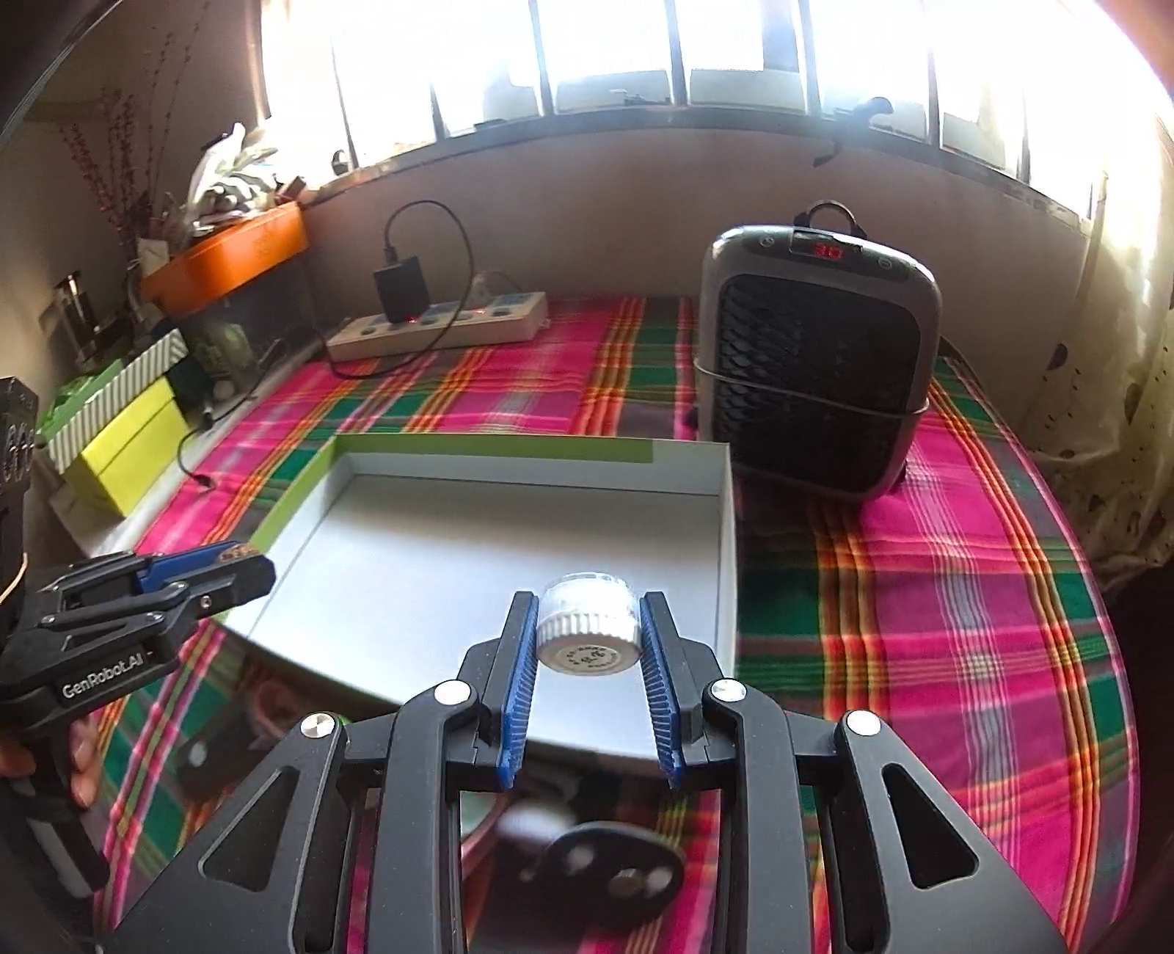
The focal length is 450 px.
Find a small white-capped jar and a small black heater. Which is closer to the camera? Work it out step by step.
Small white-capped jar: at (587, 630), depth: about 9.8 cm
Small black heater: at (815, 366), depth: about 17.5 cm
Comparison: 9.8 < 17.5
Answer: small white-capped jar
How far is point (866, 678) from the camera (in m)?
0.15
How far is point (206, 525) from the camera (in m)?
0.27
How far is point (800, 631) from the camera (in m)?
0.17
